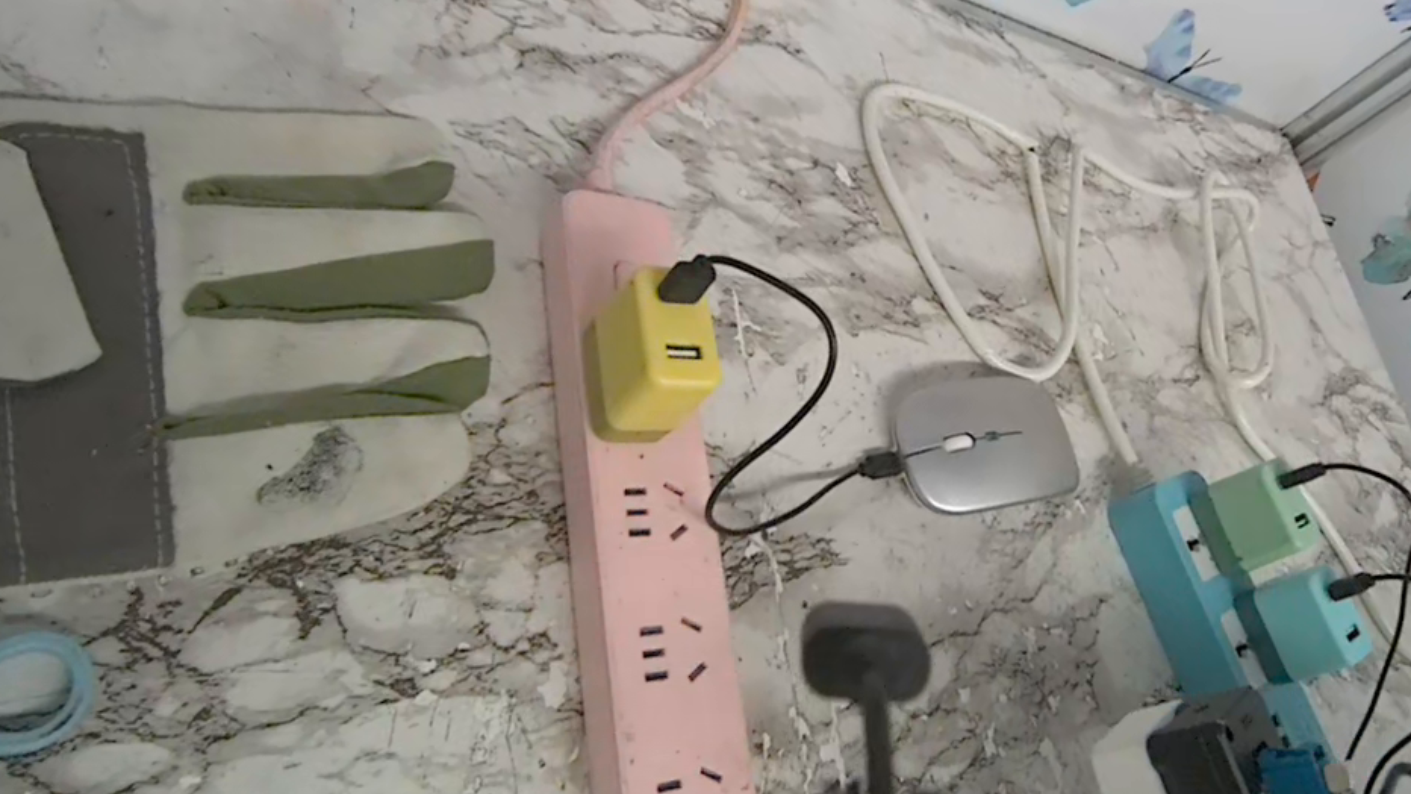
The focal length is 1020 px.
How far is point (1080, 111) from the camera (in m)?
0.686
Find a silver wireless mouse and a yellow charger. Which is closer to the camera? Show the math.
Silver wireless mouse: pixel (978, 443), depth: about 45.6 cm
Yellow charger: pixel (651, 355), depth: about 30.9 cm
Depths: 30.9 < 45.6
Closer: yellow charger
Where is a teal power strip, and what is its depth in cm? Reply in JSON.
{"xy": [1155, 562], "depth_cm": 49.9}
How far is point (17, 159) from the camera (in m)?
0.288
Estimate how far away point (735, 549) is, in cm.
38.0
